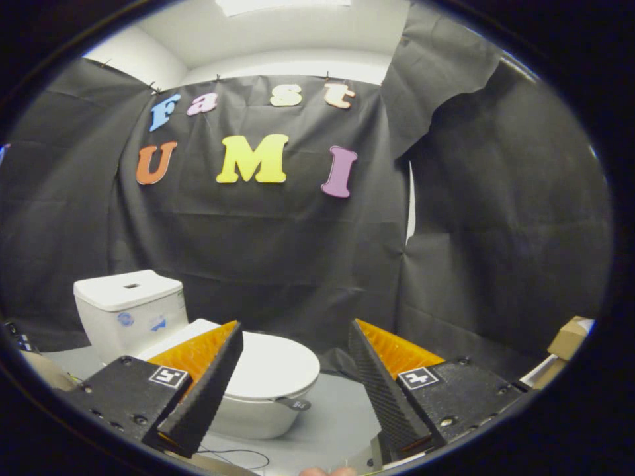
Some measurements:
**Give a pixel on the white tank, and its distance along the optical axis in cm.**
[129, 314], 34 cm

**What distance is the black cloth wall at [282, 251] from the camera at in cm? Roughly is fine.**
106 cm

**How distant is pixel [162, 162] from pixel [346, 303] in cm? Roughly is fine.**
151 cm

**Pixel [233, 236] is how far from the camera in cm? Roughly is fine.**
106 cm

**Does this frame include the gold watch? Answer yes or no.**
no

